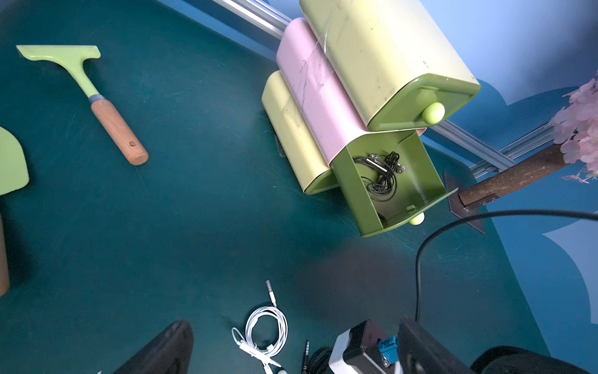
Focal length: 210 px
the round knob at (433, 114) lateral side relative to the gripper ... right
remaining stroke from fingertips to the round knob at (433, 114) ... 20cm
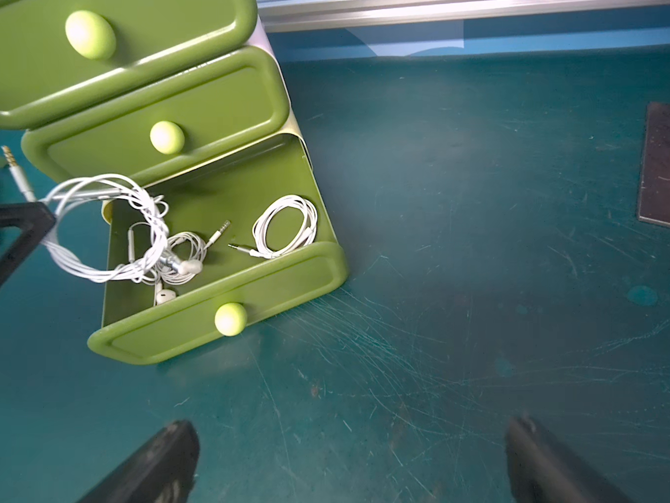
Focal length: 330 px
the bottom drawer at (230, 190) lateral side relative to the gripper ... left
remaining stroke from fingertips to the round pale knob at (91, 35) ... 16cm
